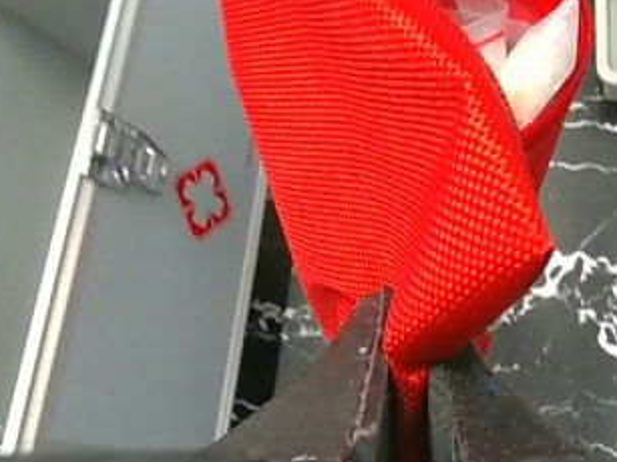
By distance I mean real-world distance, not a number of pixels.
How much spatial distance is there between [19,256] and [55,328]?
186 mm

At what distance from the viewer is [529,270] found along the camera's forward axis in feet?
0.29

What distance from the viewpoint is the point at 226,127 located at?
0.40 m

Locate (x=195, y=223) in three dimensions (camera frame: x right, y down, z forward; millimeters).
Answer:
(-51, -3, 379)

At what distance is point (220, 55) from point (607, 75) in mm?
205

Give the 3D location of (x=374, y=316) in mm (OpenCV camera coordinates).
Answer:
(12, 15, 136)

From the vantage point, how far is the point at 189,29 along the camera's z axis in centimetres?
38.4

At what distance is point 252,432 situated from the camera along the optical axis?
9.1 centimetres

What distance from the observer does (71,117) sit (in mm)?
520

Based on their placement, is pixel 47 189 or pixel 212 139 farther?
pixel 47 189

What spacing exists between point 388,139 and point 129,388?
9.65 inches

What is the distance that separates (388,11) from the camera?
0.11 metres

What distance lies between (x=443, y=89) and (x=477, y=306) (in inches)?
1.18

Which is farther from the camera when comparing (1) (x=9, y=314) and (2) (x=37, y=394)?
(1) (x=9, y=314)

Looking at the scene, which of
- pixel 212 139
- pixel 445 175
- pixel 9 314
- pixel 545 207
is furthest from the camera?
pixel 9 314

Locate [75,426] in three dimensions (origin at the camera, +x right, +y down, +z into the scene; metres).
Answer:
(-0.087, 0.075, 0.315)

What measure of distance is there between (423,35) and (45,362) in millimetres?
240

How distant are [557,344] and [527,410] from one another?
0.33 metres

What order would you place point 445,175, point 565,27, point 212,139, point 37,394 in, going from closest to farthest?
point 445,175, point 565,27, point 37,394, point 212,139

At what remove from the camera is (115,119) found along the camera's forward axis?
336 mm

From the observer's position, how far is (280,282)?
0.46 meters

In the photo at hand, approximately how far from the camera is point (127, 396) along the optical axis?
339 mm
